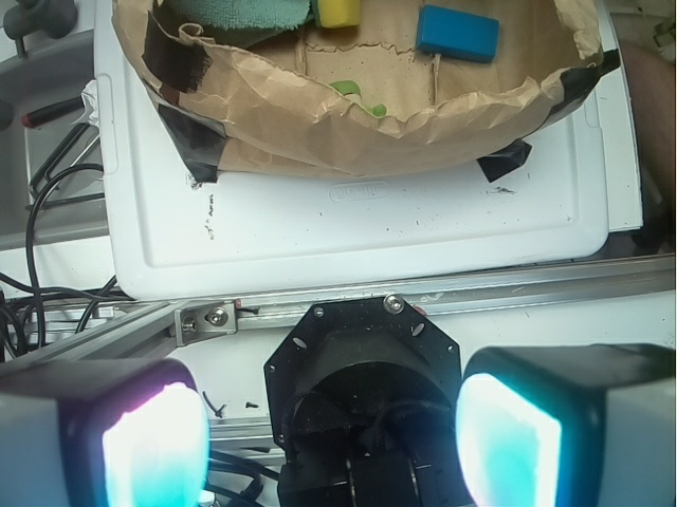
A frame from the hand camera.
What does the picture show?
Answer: A gripper with glowing fingertips faces a white plastic lid, on which an open brown paper bag holds a teal cloth, a blue block and other small items, with metal rails and cables nearby.
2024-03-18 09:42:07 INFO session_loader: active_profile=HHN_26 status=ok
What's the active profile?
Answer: HHN_26
What is the depth value of the point at (160, 50) in centimetres? Round it. Number only.
Answer: 16
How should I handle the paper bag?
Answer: Gently, so it doesn't tear
Which sits in front relative to the camera, the point at (156, 75) or the white tray at (349, 226)?
Answer: point at (156, 75)
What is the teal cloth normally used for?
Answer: Wiping or drying things
Taking depth into account, what's the distance between the blue block at (458, 33) and the metal rail at (507, 290) in centimetres? Round it. Number only.
Answer: 22
